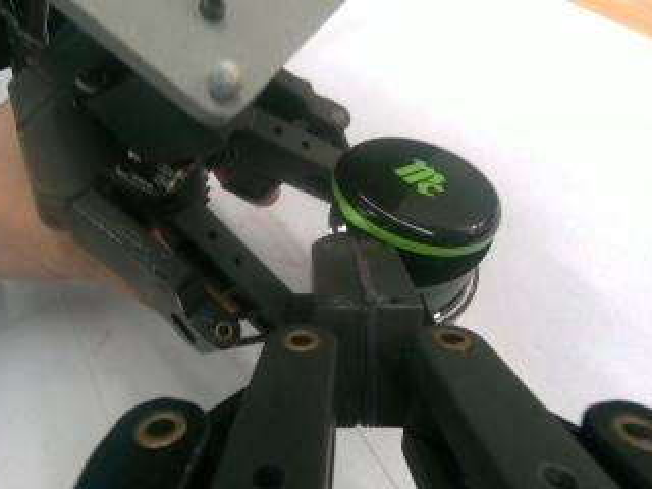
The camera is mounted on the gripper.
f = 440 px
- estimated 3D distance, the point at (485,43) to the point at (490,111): 6.6 centimeters
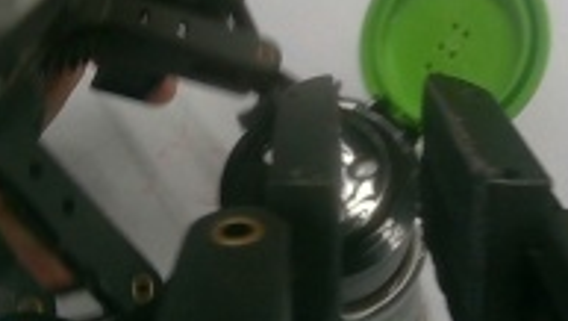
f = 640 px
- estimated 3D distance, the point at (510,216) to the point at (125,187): 20.7 centimeters
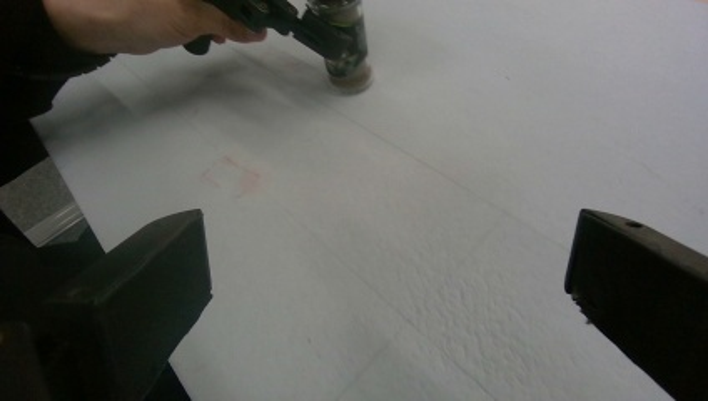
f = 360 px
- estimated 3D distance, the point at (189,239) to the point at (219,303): 15.6 centimeters
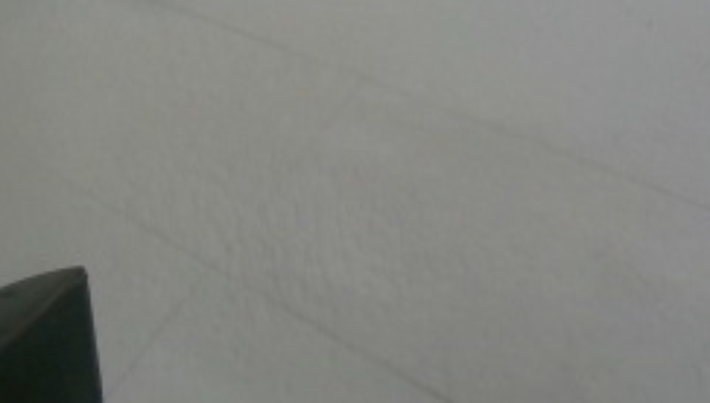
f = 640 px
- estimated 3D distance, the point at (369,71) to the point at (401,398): 12.7 centimeters
